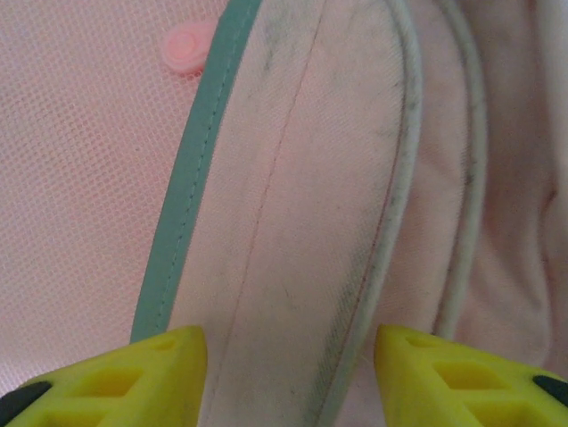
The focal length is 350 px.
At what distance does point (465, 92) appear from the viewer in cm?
9.7

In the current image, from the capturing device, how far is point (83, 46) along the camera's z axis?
0.350 feet

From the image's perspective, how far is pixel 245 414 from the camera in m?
0.10

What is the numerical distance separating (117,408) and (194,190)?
5.2 centimetres

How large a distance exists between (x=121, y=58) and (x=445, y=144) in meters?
0.10

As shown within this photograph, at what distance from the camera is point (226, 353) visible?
93 mm

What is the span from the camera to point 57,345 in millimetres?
110

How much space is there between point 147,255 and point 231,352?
0.04m

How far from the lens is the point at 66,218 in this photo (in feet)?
0.36

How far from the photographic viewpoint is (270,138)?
0.09 m

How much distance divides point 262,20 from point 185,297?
0.07m

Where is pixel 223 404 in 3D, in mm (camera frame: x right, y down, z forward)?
(-17, 52, 95)

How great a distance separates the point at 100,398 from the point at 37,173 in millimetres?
81

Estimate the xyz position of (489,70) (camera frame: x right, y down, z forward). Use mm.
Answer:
(58, -40, 98)

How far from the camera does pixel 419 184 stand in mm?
97

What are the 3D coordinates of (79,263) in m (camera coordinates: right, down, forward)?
(-0.065, 0.016, 0.111)

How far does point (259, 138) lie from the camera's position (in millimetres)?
90

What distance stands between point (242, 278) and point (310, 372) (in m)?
0.03
